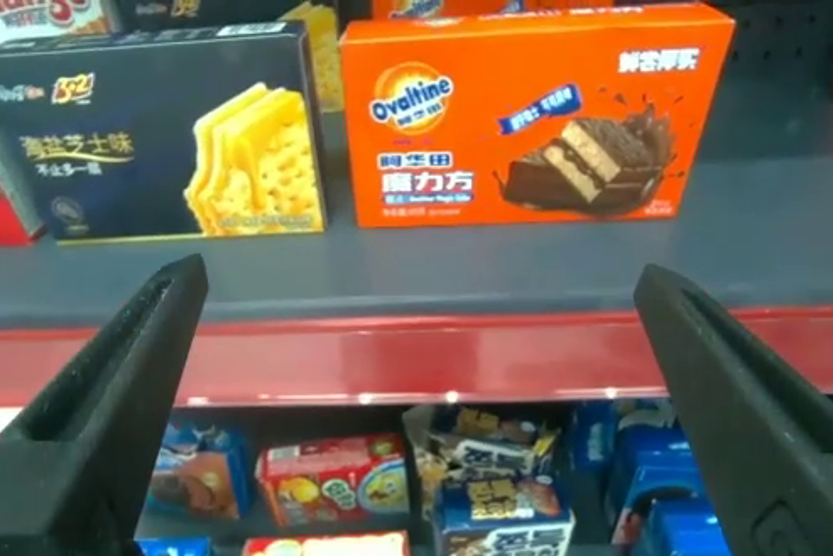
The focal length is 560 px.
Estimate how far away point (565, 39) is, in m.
0.25
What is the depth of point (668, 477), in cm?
51.5
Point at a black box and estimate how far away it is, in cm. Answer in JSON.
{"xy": [149, 137], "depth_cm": 28.1}
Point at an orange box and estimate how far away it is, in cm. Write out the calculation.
Pixel: (538, 110)
Edge pixels: (346, 126), (708, 109)
Span in the image = sqrt((708 - 346)^2 + (126 - 109)^2) = 362 px
Real span: about 17.5 cm
Depth = focal length * real span / span in the image = 560 * 17.5 / 362 = 27.1 cm
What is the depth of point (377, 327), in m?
0.26
